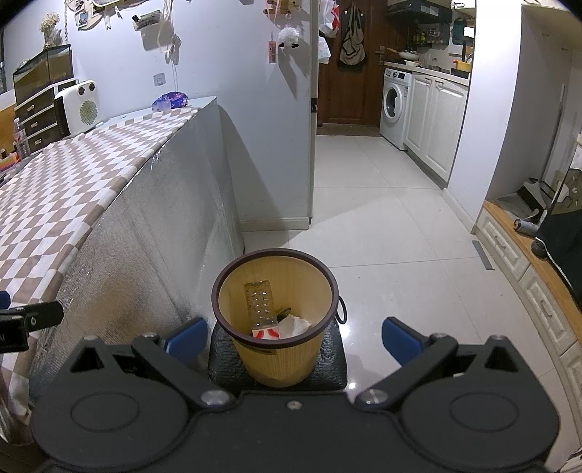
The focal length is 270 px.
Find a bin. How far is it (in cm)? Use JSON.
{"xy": [275, 320], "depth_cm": 58.7}
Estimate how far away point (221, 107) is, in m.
1.036
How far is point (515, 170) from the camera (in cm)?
116.9
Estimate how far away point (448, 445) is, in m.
0.034
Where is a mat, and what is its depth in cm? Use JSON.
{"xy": [333, 368], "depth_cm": 66.0}
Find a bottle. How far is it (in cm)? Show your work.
Pixel: (259, 304)
Edge pixels: (248, 313), (273, 309)
Size in pixels = √((273 - 248)² + (313 - 309)²) = 25 px
True size ≈ 5.6 cm
Distance = focal length × true size / size in pixels = 270 × 5.6 / 25 = 60.5 cm
